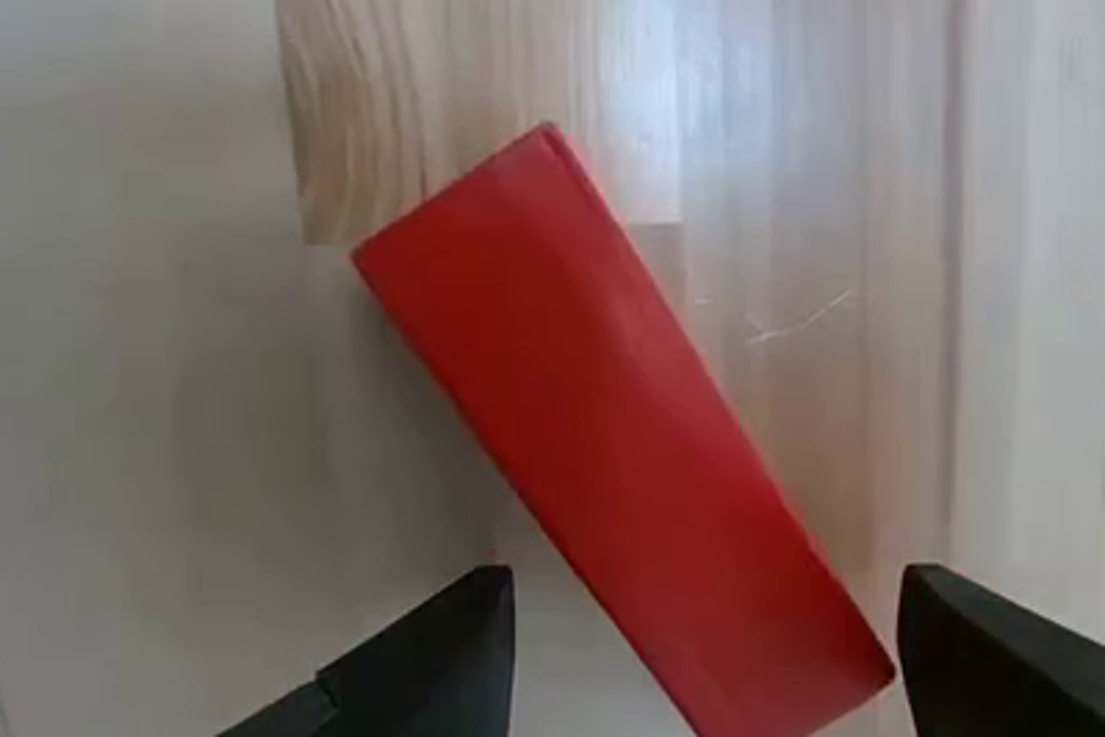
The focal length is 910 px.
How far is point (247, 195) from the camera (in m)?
0.099
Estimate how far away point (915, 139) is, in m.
0.107
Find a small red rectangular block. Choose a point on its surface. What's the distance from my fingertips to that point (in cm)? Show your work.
Where the fingertips would meet: pixel (703, 606), depth ≈ 10.9 cm
Small red rectangular block: pixel (505, 272), depth ≈ 8.8 cm
Forward = object depth − fingertip depth = 8.8 − 10.9 = -2.1 cm
Right of the fingertips ≈ -2.1 cm
Down from the fingertips ≈ -3.6 cm
Distance = √(forward² + right² + down²) = √((-2.1)² + (-2.1)² + (-3.6)²) = 4.7 cm
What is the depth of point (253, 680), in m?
0.112
